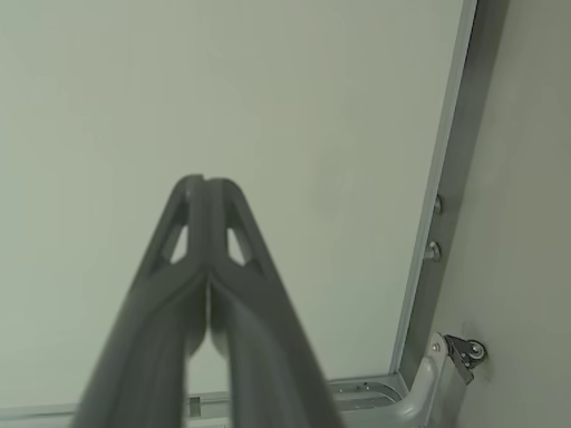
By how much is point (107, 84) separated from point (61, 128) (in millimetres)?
99

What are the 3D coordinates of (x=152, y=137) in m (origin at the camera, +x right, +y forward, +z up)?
(-0.198, 0.796, 0.112)

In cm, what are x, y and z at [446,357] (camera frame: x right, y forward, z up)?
(25.4, 97.8, -22.8)

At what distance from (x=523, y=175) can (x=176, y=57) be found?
0.518 meters

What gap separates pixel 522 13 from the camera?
793mm

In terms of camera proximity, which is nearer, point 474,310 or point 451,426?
point 474,310

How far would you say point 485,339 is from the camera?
99.0cm

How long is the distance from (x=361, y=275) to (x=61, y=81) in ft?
2.030

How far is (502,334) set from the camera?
944mm

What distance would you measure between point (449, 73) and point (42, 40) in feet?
1.920

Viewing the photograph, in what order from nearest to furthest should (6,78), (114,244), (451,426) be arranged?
(6,78), (114,244), (451,426)

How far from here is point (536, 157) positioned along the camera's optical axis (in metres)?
0.809

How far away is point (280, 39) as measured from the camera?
29.66 inches

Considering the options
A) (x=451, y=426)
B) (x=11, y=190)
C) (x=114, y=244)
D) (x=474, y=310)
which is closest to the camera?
(x=11, y=190)

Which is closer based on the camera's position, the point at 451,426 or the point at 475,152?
the point at 475,152

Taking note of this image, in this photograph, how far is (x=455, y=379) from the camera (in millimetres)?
1088

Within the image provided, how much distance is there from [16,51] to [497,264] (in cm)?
78.6

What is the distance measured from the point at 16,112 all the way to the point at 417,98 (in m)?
0.592

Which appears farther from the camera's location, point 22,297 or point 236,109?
point 22,297

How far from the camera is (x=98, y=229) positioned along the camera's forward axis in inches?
34.08

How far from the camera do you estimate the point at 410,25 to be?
78.0 cm

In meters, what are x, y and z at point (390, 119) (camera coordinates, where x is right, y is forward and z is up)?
(0.157, 0.863, 0.144)

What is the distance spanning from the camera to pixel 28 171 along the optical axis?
0.779 meters
